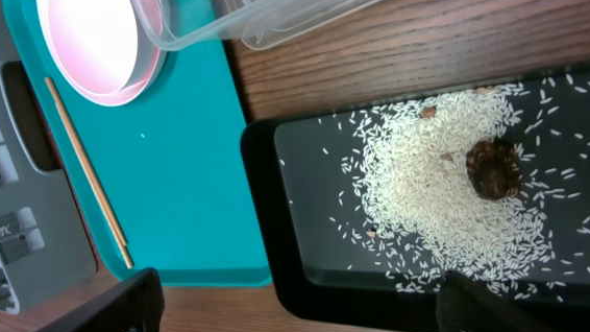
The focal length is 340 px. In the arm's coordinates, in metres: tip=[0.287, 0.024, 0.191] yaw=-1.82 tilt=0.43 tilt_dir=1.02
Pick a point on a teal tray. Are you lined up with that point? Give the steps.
Teal tray: at (170, 173)
Going straight down, the gripper lands at: (400, 140)
Gap right in the picture ≈ -0.251 m
Gap up in the picture ≈ -0.066 m
Picture right, in the arm's axes = (cos(yaw), sin(yaw)) = (cos(-1.82), sin(-1.82)) = (-0.247, -0.969)
Picture up, in the arm's axes = (-sin(yaw), cos(yaw)) = (0.969, -0.247)
Move = gap right * picture right + gap up * picture up = -0.251 * (-0.247, -0.969) + (-0.066) * (0.969, -0.247) = (-0.002, 0.260) m
New position = tip + move = (0.287, 0.024) + (-0.002, 0.260) = (0.285, 0.284) m
Length of the move = sqrt((-0.002)^2 + 0.260^2) = 0.260 m
Lined up (within 0.02 m)? 0.260 >= 0.02, so no
